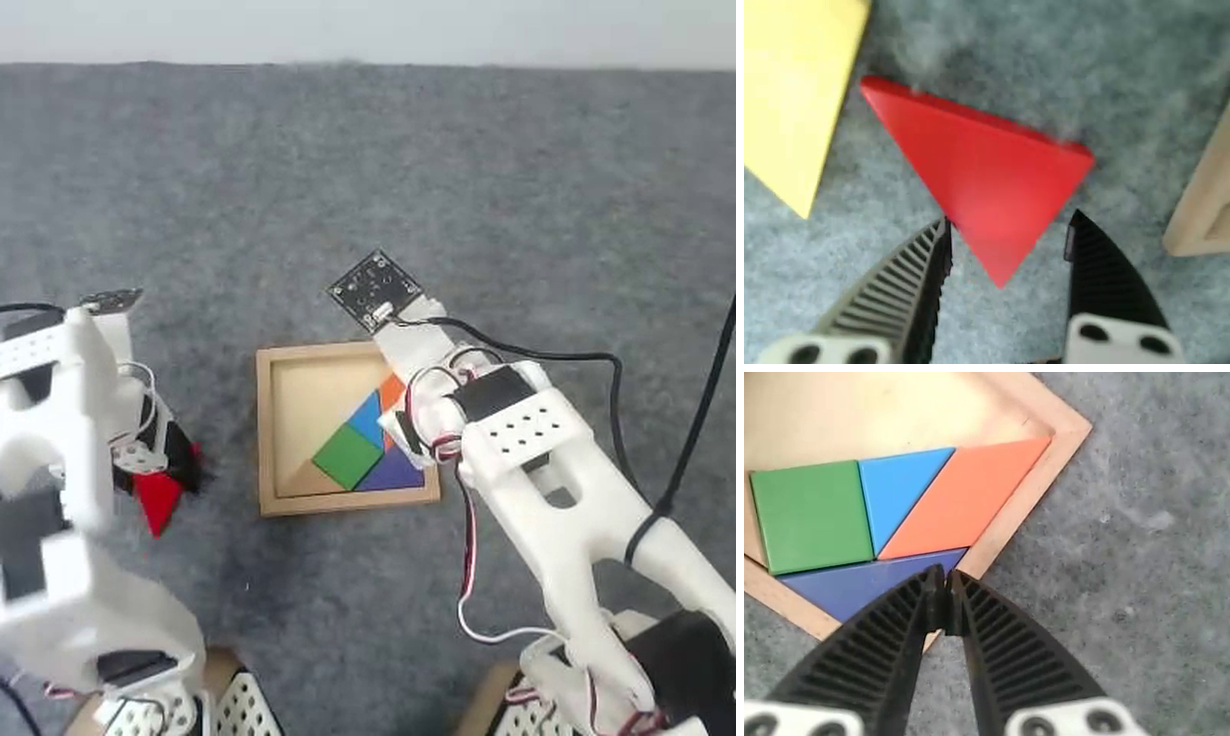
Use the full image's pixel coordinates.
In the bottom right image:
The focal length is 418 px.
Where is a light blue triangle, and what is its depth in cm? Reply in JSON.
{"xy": [898, 489], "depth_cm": 15.3}
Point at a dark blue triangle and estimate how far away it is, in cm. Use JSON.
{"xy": [867, 583], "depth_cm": 15.4}
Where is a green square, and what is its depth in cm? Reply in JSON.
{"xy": [811, 514], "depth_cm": 15.0}
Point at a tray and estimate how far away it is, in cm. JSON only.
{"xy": [867, 374], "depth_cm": 15.3}
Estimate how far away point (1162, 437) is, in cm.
16.7
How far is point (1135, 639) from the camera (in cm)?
17.2
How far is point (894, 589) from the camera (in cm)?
11.5
